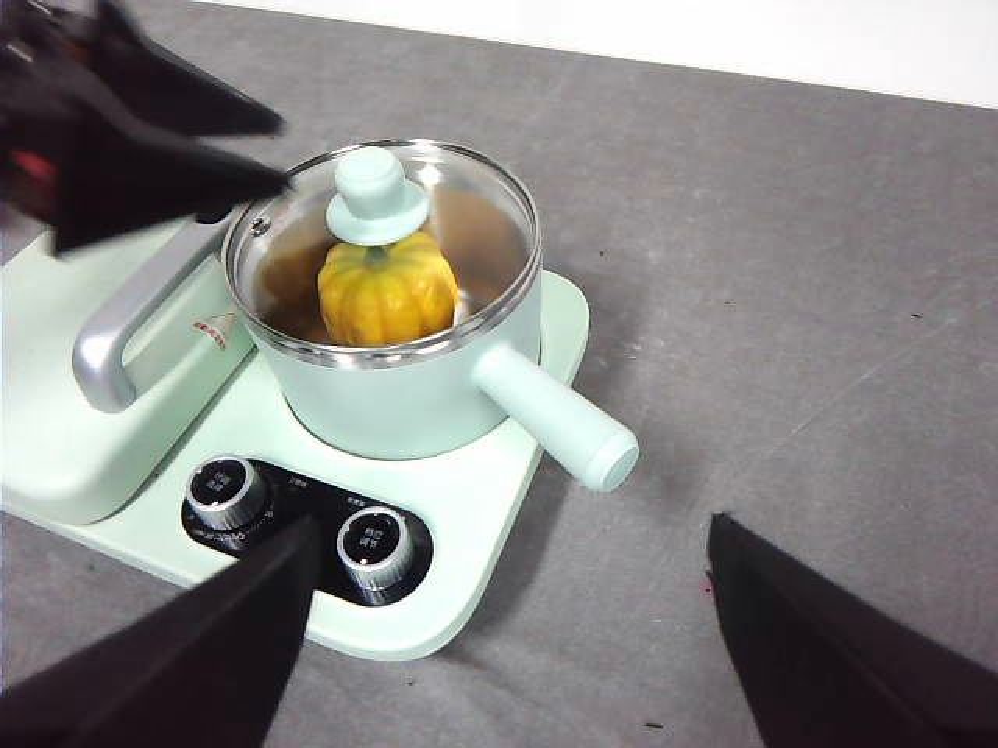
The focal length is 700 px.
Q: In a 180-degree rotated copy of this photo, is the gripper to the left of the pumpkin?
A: Yes.
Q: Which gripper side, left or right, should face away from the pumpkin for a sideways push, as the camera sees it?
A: Right.
